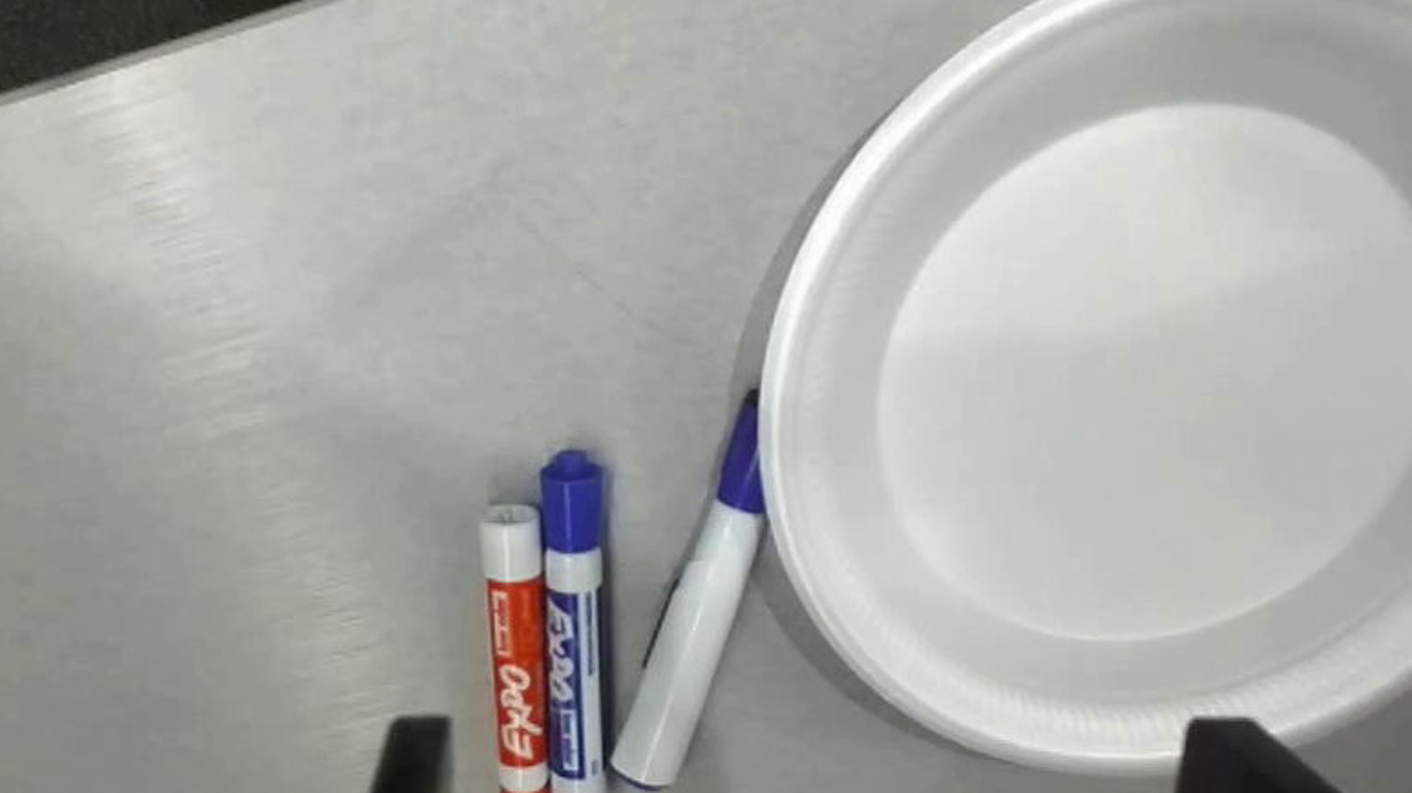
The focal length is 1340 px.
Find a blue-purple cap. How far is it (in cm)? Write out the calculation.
Pixel: (570, 474)
Edges: (571, 450), (571, 552)
Size in the image = 552 - 450 = 102 px
Real size ≈ 2.9 cm
Distance = focal length × real size / size in the image = 1340 × 2.9 / 102 = 38.1 cm
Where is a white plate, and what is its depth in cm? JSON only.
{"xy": [1204, 364], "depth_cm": 37.2}
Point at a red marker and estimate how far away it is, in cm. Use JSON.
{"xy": [514, 525], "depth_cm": 38.7}
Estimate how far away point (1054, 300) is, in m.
0.367
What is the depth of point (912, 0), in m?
0.341
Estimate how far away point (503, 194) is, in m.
0.366
